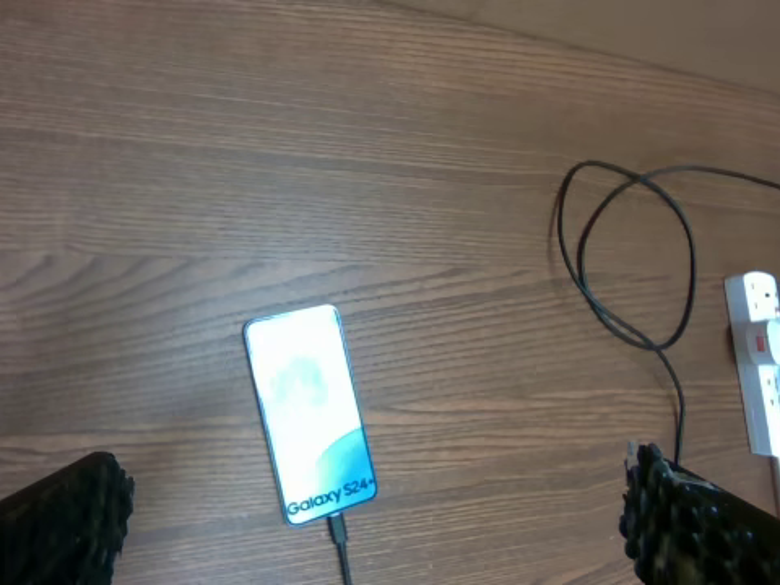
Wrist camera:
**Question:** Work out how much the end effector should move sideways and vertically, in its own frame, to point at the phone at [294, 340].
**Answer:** Left 6.8 centimetres; down 14.2 centimetres.

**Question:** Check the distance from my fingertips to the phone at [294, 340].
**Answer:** Around 32.4 centimetres.

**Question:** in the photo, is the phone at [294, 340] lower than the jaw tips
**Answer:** No.

